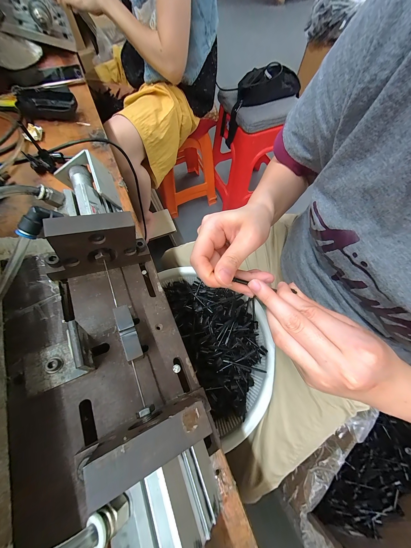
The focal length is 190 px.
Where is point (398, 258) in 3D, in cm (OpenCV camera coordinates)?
(18.2, -1.5, 18.0)

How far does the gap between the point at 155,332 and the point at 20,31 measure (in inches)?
31.86

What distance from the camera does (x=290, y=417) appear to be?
330 millimetres

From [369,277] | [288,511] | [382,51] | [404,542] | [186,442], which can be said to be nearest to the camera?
[186,442]

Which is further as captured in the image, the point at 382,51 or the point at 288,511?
the point at 288,511

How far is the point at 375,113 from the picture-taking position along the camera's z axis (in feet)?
0.520

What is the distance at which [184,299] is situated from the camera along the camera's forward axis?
44.0 centimetres

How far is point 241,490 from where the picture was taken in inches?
12.85

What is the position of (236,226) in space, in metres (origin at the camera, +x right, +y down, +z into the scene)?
(0.030, -0.047, 0.187)

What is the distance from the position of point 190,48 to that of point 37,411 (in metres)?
0.850

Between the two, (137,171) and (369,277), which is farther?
(137,171)

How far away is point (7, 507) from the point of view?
136mm

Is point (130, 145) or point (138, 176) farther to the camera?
point (138, 176)

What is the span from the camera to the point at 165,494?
0.360 ft

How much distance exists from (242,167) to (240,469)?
1064 mm

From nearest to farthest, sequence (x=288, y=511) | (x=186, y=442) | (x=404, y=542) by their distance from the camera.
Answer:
(x=186, y=442) < (x=288, y=511) < (x=404, y=542)

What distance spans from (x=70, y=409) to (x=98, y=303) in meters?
0.093

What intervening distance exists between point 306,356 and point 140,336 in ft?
0.515

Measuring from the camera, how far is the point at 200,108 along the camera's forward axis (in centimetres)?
69.9

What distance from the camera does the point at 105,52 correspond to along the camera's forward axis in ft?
4.130

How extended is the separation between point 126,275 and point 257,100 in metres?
0.954

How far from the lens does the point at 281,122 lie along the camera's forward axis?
80.5cm

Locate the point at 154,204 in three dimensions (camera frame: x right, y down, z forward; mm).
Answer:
(-274, -371, 1019)
